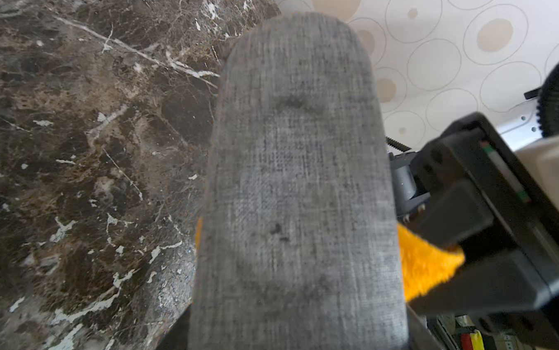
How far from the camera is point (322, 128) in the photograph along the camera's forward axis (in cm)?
8.6

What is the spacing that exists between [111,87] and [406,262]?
24.4cm

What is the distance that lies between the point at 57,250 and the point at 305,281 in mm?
178

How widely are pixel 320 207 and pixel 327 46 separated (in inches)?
2.16

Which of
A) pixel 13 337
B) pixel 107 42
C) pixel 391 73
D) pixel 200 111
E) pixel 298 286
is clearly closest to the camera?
pixel 298 286

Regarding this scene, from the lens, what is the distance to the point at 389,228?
7.8cm

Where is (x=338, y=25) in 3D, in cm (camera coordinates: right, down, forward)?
(2.3, -5.3, 10.1)

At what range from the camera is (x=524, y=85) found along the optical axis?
531 millimetres

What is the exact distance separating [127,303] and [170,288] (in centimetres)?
3.2

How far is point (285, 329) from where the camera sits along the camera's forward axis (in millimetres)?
70

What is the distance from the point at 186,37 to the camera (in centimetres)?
31.2

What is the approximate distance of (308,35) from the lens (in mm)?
99

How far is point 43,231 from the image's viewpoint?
177mm

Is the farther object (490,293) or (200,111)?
(200,111)

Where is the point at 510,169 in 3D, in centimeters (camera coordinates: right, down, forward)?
(10.4, -0.3, 11.9)

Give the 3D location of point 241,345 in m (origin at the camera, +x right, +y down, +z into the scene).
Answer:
(-0.009, 0.038, 0.070)

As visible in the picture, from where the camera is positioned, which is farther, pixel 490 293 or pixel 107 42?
pixel 107 42

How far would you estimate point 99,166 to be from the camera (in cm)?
20.9

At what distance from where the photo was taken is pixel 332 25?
0.330 ft

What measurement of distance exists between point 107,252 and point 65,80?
0.394 ft

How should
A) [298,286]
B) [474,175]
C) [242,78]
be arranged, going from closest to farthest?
[298,286]
[242,78]
[474,175]

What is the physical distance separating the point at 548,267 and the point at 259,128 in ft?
0.404

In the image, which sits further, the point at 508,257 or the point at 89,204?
the point at 89,204
